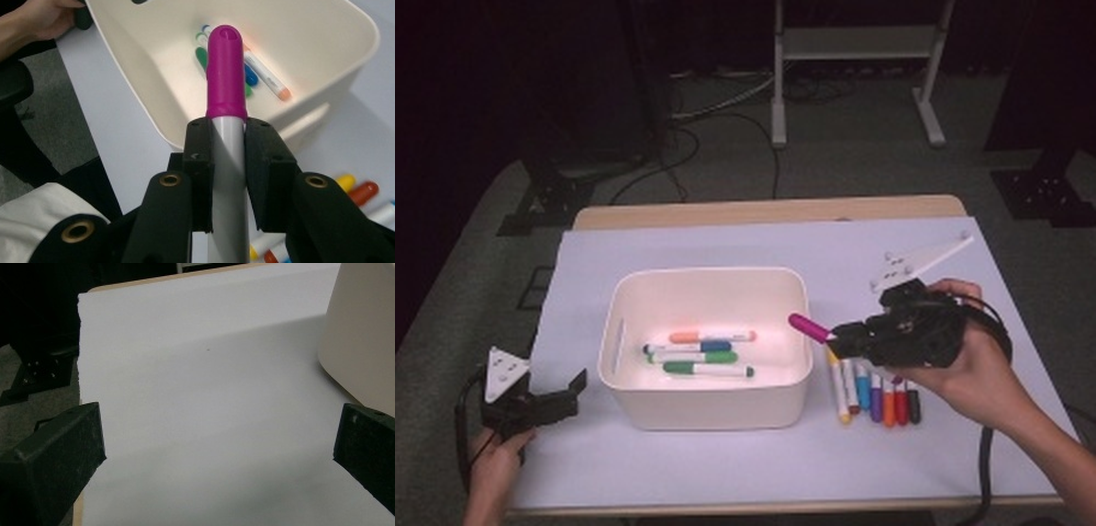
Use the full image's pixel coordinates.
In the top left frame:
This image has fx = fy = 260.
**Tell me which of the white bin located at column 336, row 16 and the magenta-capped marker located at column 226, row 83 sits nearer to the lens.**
the magenta-capped marker

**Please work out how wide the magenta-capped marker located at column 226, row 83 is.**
0.7 in

